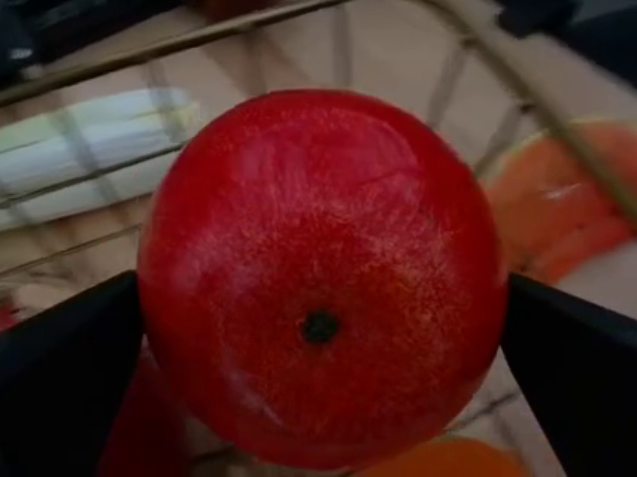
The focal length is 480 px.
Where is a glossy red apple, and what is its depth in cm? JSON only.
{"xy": [318, 276], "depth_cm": 7.8}
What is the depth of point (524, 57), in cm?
31.7
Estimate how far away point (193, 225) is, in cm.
8.2
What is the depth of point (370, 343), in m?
0.079
